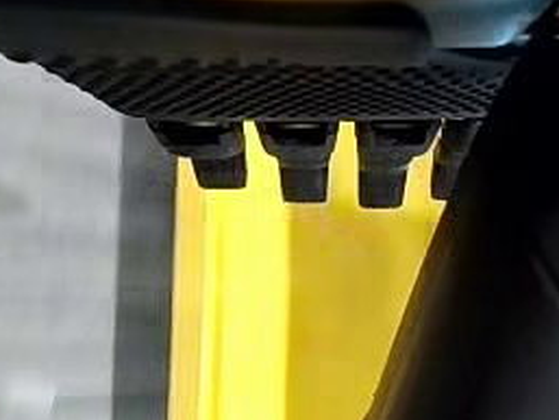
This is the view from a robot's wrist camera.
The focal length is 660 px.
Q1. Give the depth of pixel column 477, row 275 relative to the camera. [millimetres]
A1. 71 millimetres

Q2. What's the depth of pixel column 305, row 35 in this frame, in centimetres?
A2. 7.0 centimetres

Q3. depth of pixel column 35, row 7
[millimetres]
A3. 70 millimetres

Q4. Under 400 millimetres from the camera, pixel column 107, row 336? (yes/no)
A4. no

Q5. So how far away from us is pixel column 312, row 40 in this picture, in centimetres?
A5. 7.1 centimetres

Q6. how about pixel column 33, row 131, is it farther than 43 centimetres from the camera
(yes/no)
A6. yes

